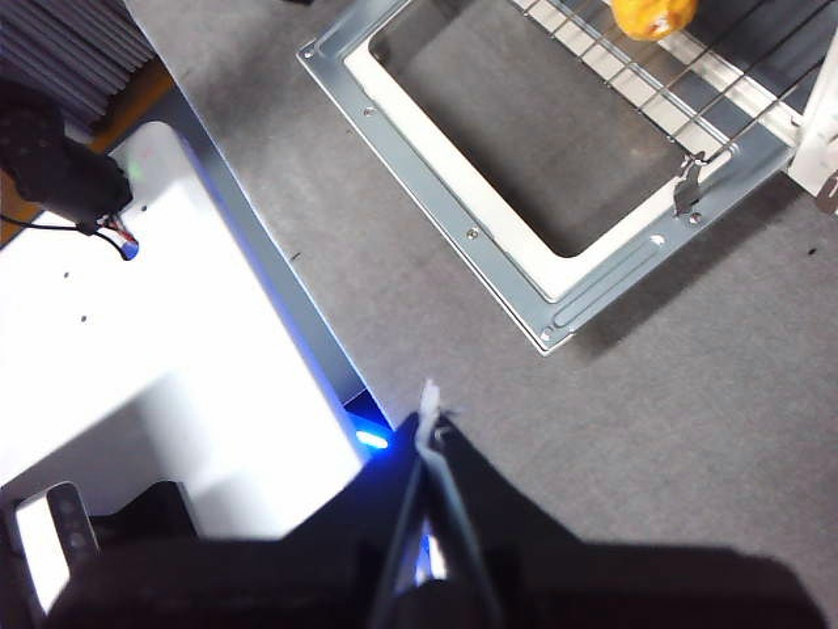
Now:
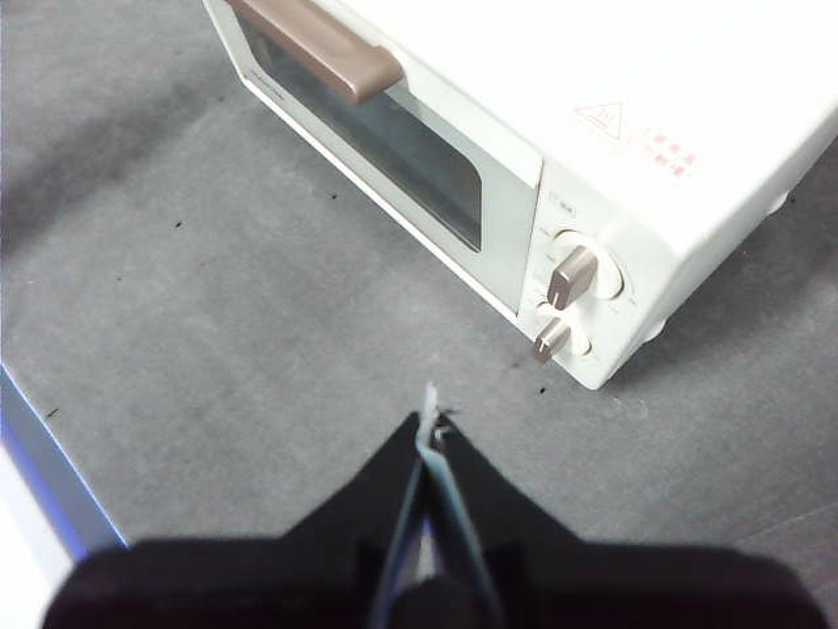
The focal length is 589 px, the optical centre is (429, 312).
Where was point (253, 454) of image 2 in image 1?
[472, 303]
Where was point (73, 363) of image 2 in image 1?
[311, 212]
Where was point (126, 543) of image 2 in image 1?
[362, 376]
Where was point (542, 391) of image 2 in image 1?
[812, 252]
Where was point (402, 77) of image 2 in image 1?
out of view
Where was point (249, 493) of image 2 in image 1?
[468, 340]
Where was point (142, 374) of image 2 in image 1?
[369, 223]
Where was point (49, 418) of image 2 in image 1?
[293, 260]
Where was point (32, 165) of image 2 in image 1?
[267, 23]
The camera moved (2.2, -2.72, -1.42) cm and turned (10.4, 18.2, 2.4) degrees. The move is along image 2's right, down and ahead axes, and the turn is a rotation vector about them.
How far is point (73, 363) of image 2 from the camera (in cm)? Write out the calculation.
Match in image 1: (311, 212)
Lens distortion: small
Corrected for the turn = (311, 212) rotated by (-10.4, -18.2, -2.4) degrees = (96, 325)
Shift in y = 325 - 363 = -38 px
Pixels from centre = 325 - 312 = 13 px
Depth = (focal length * move down - pixels from centre * move ahead) / shift = (589 * (-2.72) - 13 * (-1.42)) / (-38) = (-1602.08 - (-18.46)) / (-38) = -1583.62 / (-38) = 41.7 cm
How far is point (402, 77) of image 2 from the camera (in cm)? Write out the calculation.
Match in image 1: out of view, so can't triangulate
Depth by eye: about 27.3 cm
